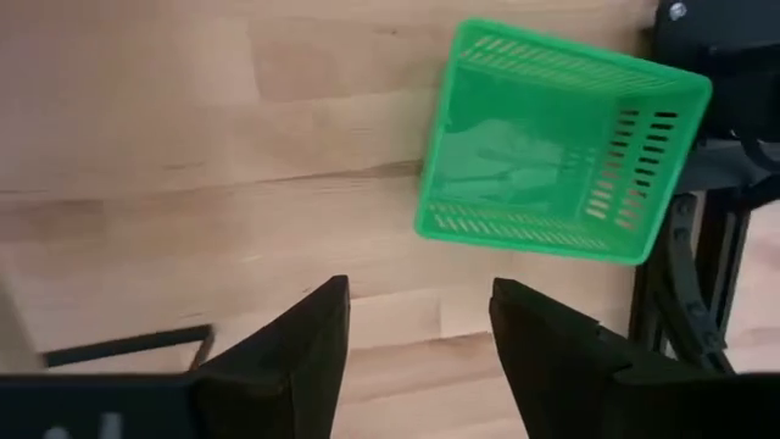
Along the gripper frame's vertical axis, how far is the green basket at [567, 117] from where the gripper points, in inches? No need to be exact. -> 1 in up
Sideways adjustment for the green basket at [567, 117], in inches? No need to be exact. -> 5 in right
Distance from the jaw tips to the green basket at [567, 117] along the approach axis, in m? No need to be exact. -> 0.19 m
